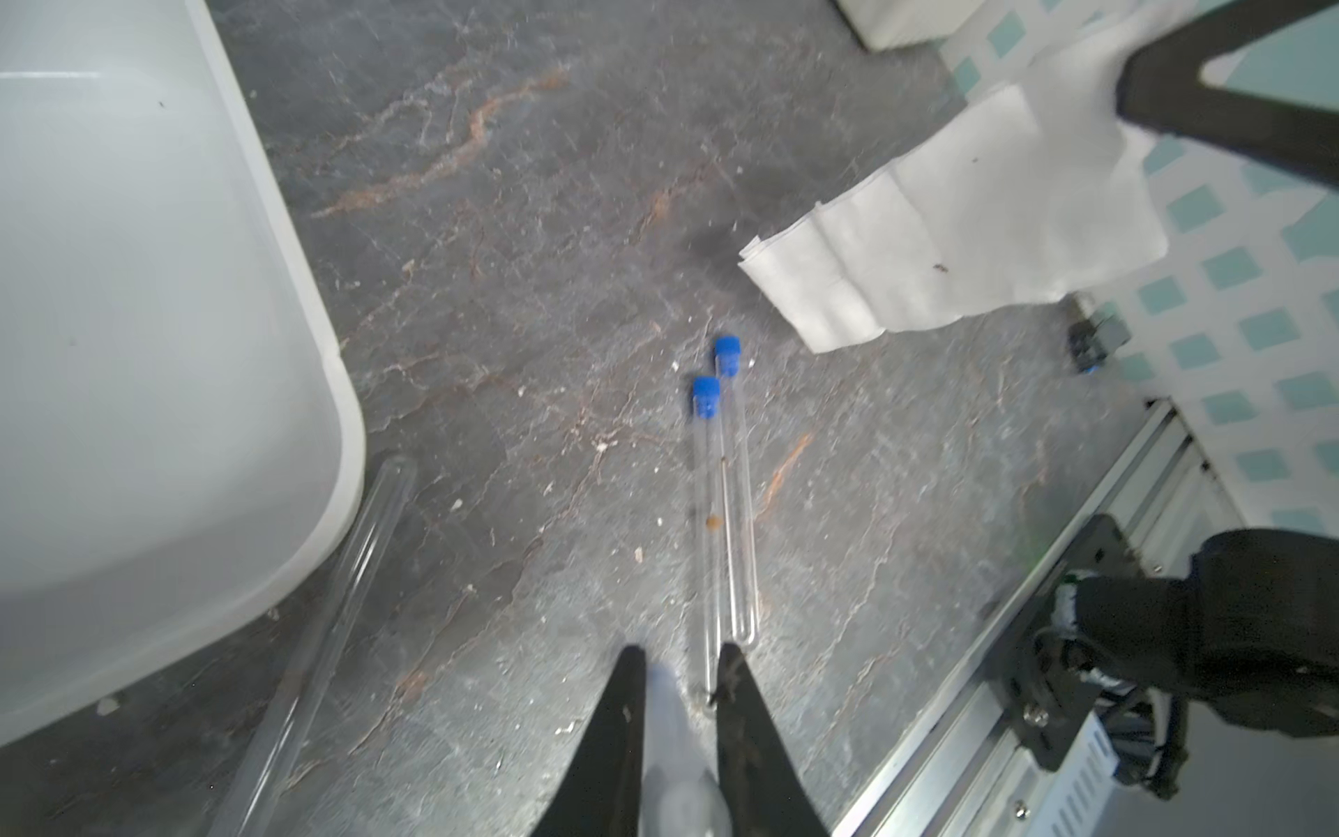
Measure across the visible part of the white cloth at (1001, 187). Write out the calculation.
True size ~ 7.6 cm
Opposite edges: (955, 117), (1068, 291)
Apparent size = sqrt((1068 - 955)**2 + (291 - 117)**2) = 207 px
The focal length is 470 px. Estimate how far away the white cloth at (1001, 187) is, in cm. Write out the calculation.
Depth = focal length * true size / apparent size = 470 * 7.6 / 207 = 17.3 cm
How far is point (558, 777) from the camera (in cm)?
19.7
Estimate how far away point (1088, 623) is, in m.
0.308
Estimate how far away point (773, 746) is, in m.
0.068
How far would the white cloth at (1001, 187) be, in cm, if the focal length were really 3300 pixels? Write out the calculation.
Depth = focal length * true size / apparent size = 3300 * 7.6 / 207 = 121.2 cm
